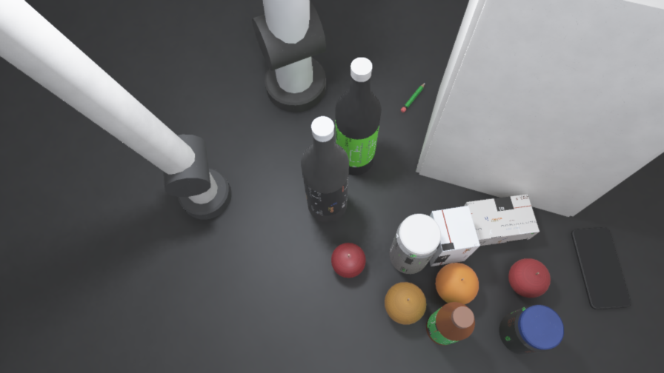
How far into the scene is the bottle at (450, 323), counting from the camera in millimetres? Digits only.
708
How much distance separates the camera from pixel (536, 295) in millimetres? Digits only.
810
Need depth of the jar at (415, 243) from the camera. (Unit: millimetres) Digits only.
742
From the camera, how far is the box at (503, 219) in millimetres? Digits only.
854
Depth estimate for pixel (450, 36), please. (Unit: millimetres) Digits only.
1071
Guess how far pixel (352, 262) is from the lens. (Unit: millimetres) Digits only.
821
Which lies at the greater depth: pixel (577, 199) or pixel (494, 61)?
pixel (577, 199)
